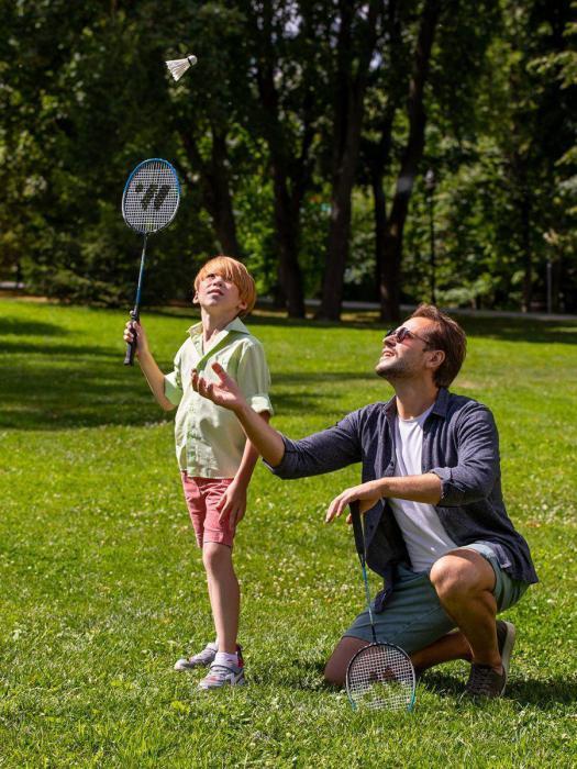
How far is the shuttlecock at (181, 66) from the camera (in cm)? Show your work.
Endpoints: (169, 73), (196, 56)
Actual span ~ 17.0 cm
Span in pixels = sqrt((196 - 169)**2 + (73 - 56)**2) = 32 px
Focal length ~ 1180 px
Depth = focal length * actual span / span in pixels = 1180 * 17.0 / 32 = 626.9 cm
